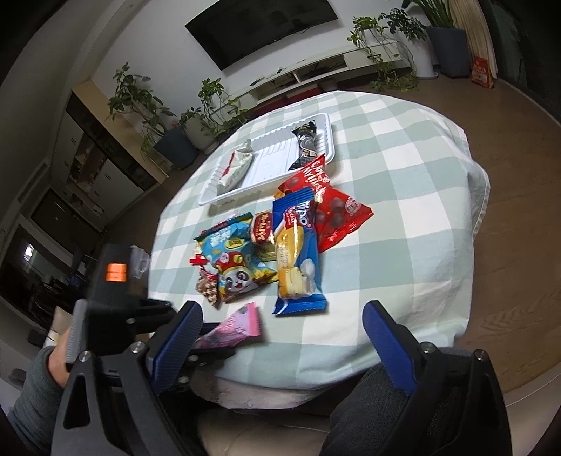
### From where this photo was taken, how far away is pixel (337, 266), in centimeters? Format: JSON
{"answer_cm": 22.3}

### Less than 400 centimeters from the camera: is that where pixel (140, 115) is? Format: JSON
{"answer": true}

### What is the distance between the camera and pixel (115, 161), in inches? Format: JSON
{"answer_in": 98.9}

